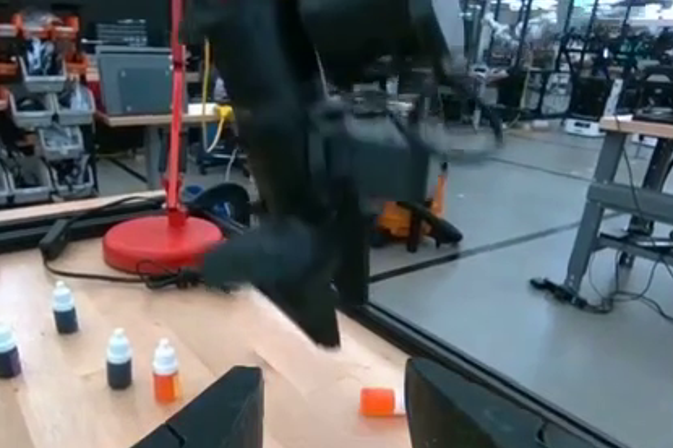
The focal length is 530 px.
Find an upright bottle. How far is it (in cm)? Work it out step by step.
Location: (117, 362)
Edges: (119, 328), (119, 388)
Size in the image = 388 − 328 = 60 px
Physical size ≈ 4.7 cm
Depth = focal length × physical size / size in the image = 530 × 4.7 / 60 = 41.5 cm
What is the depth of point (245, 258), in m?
0.260
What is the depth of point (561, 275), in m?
2.719
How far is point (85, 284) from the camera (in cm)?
57.5
